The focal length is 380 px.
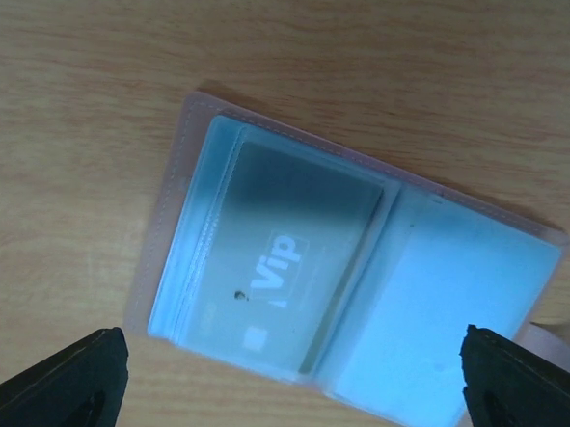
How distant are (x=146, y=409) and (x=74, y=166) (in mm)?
115

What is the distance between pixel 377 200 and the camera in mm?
140

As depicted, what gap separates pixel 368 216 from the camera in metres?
0.140

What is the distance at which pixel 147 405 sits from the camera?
0.176 meters

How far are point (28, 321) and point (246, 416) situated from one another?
10.6 centimetres

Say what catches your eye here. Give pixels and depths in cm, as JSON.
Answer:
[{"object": "card holder", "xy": [362, 296], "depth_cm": 14.7}]

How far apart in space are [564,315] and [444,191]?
0.081 metres

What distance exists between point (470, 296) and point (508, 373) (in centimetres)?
7.6

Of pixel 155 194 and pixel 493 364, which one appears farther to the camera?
pixel 155 194

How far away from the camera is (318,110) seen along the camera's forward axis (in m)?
0.139

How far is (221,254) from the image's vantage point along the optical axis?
145 millimetres

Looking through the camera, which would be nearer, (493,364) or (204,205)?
(493,364)

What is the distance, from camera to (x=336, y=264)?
0.144 m

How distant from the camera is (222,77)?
0.137m

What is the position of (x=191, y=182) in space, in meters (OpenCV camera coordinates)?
(-0.035, -0.012, 0.144)

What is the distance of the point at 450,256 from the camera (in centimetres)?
14.2

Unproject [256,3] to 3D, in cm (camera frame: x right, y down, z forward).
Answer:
(-1.0, -7.2, 13.0)
